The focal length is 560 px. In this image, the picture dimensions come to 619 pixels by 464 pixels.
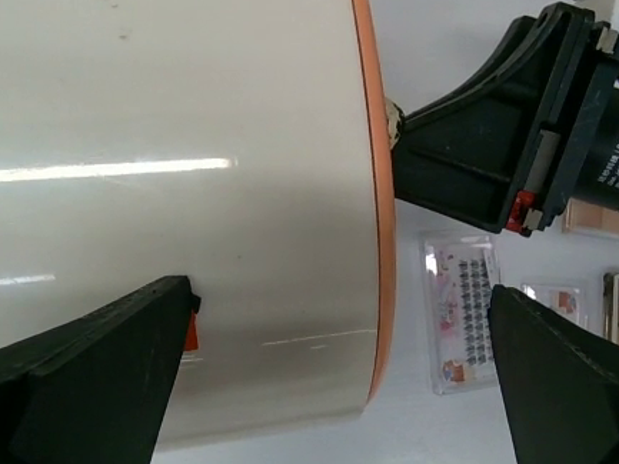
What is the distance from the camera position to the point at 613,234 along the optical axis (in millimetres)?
449

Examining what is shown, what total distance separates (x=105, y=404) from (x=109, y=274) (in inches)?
1.88

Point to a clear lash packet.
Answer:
[461, 311]

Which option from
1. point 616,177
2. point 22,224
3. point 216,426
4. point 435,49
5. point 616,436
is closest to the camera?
point 616,436

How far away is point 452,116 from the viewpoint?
0.802ft

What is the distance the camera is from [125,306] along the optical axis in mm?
120

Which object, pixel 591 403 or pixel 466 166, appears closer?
pixel 591 403

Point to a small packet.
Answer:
(555,301)

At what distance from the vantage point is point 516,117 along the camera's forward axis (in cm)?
24.0

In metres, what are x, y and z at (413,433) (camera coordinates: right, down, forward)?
(0.078, 0.150, 0.411)

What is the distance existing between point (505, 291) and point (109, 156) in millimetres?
103

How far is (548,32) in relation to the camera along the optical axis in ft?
0.734

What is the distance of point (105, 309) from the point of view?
0.119 meters

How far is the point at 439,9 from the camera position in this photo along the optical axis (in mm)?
441

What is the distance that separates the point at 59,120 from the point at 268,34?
5.6cm

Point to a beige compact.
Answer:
(599, 219)

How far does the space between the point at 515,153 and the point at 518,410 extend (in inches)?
5.91

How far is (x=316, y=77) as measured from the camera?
5.82 inches

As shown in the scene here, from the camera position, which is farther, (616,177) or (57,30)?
(616,177)

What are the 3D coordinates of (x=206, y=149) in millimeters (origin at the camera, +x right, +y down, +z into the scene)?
(-26, -21, 144)
